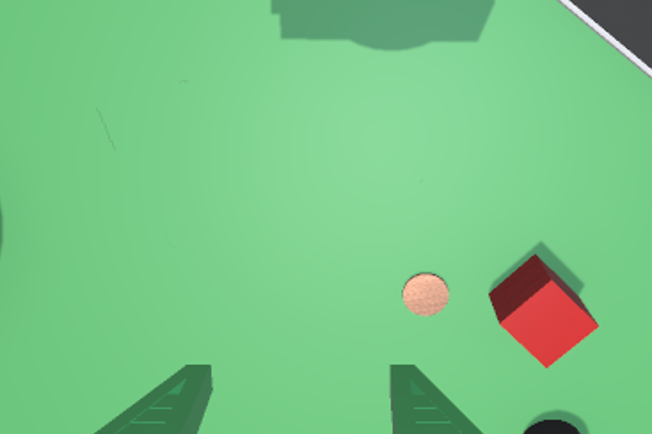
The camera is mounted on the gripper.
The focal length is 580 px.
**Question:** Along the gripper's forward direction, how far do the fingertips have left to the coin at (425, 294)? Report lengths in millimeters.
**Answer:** 181 mm

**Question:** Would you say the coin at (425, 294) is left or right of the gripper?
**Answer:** right

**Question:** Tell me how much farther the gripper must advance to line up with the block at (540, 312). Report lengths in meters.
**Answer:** 0.15 m

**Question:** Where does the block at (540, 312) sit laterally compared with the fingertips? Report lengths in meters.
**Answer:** right: 0.09 m

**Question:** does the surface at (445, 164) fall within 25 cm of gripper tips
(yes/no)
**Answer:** yes

